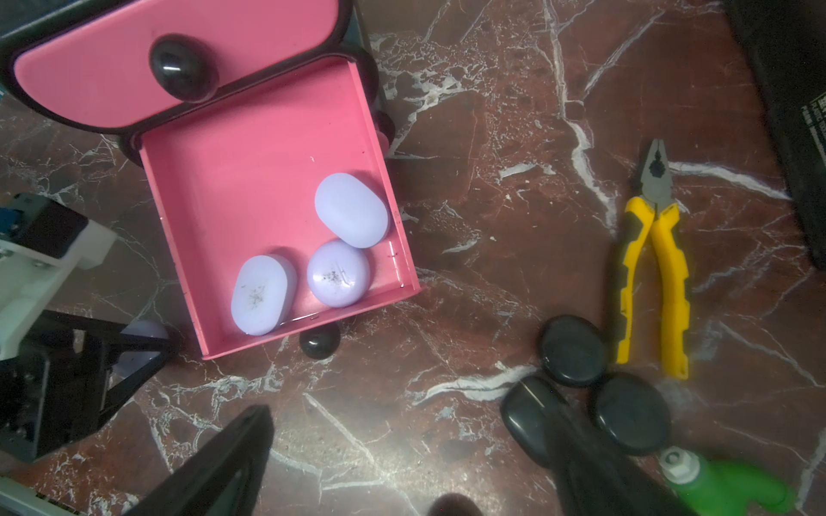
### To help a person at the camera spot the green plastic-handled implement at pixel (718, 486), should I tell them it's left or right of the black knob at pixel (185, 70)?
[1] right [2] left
[1]

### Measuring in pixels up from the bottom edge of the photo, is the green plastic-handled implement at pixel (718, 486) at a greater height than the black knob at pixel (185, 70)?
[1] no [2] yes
[1]

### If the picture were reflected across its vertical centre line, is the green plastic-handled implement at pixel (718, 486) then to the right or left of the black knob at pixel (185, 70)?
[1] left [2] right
[1]

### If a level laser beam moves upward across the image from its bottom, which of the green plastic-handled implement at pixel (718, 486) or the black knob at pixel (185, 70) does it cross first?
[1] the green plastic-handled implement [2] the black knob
[1]

